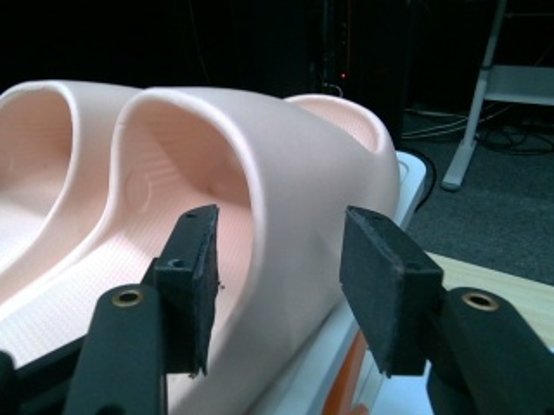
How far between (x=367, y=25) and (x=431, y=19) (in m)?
0.423

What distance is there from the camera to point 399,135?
157.8 cm

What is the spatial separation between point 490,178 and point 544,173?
0.210m

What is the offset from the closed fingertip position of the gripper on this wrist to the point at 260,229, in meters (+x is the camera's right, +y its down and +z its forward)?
(-0.003, -0.001, -0.022)

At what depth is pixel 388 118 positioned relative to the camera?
63.86 inches

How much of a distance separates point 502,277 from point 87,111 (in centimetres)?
41.9

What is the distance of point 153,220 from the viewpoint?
16.5cm

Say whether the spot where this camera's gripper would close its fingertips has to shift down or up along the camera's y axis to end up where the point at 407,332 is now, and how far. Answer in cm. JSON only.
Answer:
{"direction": "down", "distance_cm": 1.8}

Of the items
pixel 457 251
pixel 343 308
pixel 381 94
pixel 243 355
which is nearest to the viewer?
pixel 243 355

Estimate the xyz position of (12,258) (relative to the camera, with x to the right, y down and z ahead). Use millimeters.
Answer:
(-108, 21, 144)

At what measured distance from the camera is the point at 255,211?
0.091m

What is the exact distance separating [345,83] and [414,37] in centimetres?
57.0

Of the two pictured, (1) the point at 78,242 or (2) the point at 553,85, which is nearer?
(1) the point at 78,242

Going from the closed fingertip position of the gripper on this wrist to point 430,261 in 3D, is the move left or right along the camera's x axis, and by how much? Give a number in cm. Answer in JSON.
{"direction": "right", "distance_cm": 3.1}

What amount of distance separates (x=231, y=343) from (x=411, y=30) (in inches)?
59.27

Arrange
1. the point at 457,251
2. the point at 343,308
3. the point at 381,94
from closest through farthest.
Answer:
the point at 343,308 → the point at 457,251 → the point at 381,94

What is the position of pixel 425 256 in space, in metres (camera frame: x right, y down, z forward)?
(0.029, 0.010, 0.078)

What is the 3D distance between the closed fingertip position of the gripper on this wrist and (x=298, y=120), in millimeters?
43

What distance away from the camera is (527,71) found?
62.42 inches

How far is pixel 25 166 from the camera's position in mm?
198

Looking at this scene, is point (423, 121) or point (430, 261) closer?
point (430, 261)

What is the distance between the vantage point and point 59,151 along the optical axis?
0.205 m

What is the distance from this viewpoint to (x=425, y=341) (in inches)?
2.95

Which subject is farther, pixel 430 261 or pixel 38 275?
pixel 38 275

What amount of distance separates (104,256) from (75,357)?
9.5 cm

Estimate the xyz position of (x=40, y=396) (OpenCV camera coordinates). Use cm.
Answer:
(-3.8, 3.1, 5.7)

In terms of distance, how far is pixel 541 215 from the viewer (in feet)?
4.792
